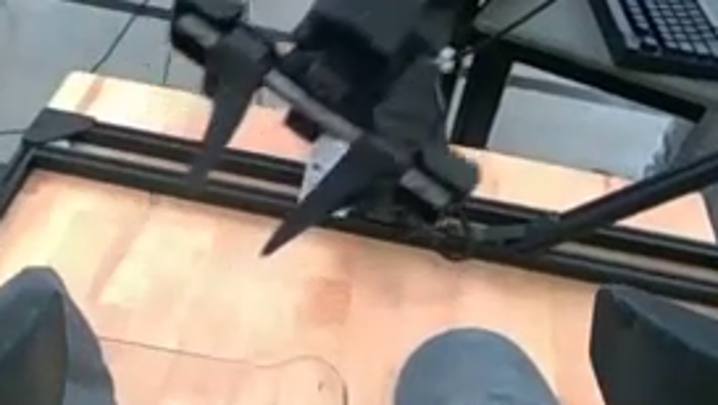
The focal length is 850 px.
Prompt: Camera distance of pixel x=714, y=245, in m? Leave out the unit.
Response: 0.926

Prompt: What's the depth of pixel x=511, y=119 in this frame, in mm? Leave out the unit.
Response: 2550

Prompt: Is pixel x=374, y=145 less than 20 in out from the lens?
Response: Yes.

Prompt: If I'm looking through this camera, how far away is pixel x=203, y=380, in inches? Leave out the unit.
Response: 28.0

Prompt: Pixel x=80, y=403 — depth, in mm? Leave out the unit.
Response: 497

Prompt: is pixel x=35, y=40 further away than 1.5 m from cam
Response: Yes.

